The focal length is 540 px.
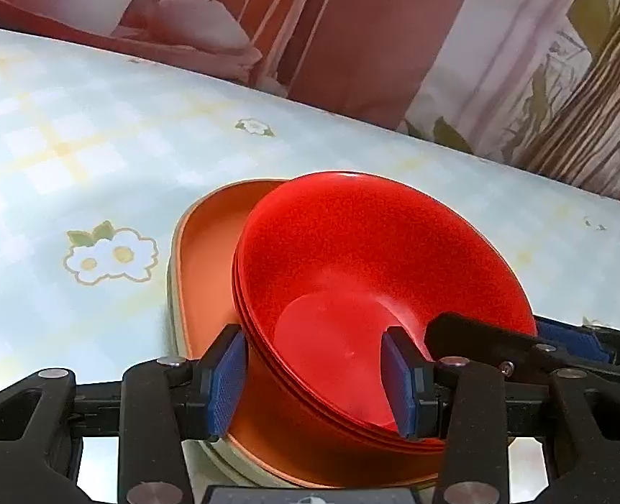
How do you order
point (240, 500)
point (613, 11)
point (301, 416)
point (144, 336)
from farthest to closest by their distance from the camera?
point (613, 11) → point (144, 336) → point (301, 416) → point (240, 500)

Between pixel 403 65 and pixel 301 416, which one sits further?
pixel 403 65

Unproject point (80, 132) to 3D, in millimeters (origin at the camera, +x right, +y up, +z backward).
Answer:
(-132, 67, -286)

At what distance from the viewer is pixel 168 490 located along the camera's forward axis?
6.5 cm

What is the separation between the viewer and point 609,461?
6.2 cm

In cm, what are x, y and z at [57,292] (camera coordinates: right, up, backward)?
(-10.7, -1.9, -21.2)

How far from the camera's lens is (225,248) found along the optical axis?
213 millimetres

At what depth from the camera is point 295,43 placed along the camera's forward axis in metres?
0.44

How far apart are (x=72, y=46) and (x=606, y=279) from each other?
44.6 cm

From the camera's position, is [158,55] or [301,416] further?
[158,55]

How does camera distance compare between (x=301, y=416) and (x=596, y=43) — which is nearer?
(x=301, y=416)

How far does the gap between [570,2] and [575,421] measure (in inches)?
17.66

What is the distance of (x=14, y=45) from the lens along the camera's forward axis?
0.33 metres

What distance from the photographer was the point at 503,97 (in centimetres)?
47.4

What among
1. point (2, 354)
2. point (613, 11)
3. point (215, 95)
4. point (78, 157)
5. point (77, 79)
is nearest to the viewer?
point (2, 354)

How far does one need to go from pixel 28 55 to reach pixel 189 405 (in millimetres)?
329

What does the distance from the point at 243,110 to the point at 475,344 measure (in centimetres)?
24.5

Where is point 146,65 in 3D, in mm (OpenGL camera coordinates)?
(-120, 135, -367)

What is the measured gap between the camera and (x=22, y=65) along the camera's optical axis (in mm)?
312

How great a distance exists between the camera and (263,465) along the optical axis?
0.14 meters

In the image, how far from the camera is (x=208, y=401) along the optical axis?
10.1 cm

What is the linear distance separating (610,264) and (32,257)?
0.41m

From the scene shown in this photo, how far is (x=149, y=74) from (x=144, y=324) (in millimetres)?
213
